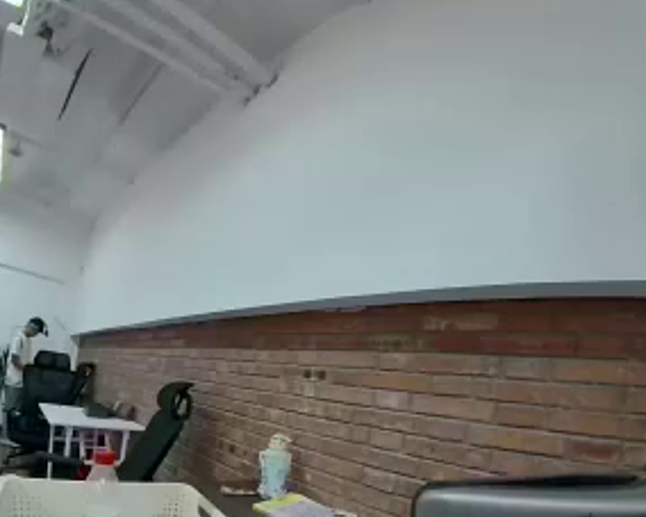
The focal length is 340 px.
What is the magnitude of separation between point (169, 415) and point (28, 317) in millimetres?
3976

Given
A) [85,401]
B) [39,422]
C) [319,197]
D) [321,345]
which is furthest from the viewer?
[85,401]

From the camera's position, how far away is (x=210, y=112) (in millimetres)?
2647

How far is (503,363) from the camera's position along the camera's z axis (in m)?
0.777

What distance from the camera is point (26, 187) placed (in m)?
3.973

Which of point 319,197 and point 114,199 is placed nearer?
point 319,197

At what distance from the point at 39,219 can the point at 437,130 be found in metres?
5.166

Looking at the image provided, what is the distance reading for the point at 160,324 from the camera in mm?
2019

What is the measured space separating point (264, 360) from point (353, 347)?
1.465 feet

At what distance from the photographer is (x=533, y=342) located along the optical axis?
754 mm

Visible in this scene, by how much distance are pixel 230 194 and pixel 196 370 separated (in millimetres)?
932

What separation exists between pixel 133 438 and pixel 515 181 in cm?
243.7

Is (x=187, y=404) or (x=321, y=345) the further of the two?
(x=187, y=404)

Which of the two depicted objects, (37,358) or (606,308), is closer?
(606,308)

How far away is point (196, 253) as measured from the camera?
185.6 centimetres

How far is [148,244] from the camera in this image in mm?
2508

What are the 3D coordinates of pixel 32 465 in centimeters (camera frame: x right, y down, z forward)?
(-262.1, 160.6, 212.7)

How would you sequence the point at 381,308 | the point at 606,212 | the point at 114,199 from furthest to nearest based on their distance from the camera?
the point at 114,199 → the point at 381,308 → the point at 606,212

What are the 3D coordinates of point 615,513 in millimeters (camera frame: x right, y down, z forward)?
(93, 71, 66)

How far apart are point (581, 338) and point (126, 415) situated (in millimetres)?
2614

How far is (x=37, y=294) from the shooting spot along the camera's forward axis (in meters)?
3.891

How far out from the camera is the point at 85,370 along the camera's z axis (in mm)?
3134

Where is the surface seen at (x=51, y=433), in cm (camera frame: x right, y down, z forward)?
(-206.6, 115.0, 194.7)
